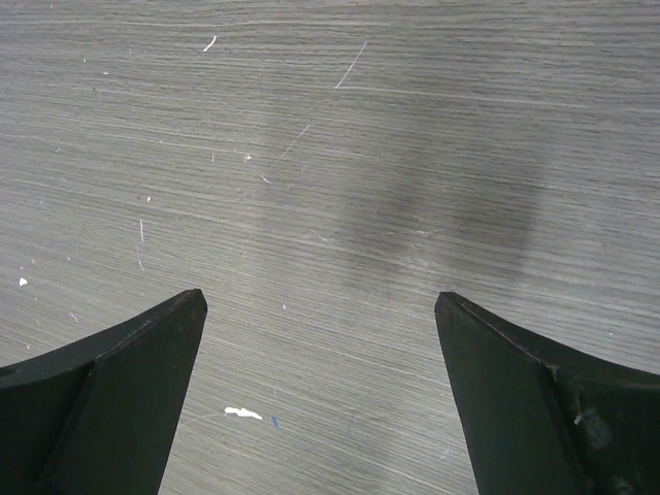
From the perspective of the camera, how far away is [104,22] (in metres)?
0.272

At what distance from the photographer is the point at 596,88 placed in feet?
0.591

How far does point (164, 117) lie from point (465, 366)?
24.4 cm

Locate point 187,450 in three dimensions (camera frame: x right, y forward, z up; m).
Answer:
(-0.109, 0.318, -0.157)

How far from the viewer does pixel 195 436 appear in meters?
0.312

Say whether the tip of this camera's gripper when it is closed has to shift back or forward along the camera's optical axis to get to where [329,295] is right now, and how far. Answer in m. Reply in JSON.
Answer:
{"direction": "forward", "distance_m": 0.098}

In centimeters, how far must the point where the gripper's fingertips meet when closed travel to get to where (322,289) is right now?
10.0

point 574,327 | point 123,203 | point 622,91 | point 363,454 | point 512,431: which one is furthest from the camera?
point 123,203

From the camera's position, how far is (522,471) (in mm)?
86

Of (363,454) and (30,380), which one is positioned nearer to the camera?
(30,380)

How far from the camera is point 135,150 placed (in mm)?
282

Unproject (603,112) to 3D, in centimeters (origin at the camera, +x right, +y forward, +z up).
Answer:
(12.6, 18.1, 6.3)

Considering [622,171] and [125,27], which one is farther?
[125,27]

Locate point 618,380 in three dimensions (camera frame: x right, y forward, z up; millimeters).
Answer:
(49, 67, -21)

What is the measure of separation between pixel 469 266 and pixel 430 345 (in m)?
0.051

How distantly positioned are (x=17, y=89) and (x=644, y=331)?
1.455 feet

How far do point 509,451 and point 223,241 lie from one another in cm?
21.5

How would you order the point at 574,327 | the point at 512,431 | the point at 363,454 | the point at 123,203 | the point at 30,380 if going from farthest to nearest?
the point at 123,203 → the point at 363,454 → the point at 574,327 → the point at 512,431 → the point at 30,380

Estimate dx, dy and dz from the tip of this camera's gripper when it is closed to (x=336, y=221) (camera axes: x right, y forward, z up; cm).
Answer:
(0.9, 8.8, 3.6)

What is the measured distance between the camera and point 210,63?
0.248 m

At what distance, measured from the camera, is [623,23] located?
17.3cm

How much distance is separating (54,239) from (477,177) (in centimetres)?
32.6

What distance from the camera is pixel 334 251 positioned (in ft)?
0.792

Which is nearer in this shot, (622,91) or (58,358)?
(58,358)

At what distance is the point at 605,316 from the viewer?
19.5 centimetres

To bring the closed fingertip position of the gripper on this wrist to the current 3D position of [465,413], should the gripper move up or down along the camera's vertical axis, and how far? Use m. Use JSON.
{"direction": "down", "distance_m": 0.030}

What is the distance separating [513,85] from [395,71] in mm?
58
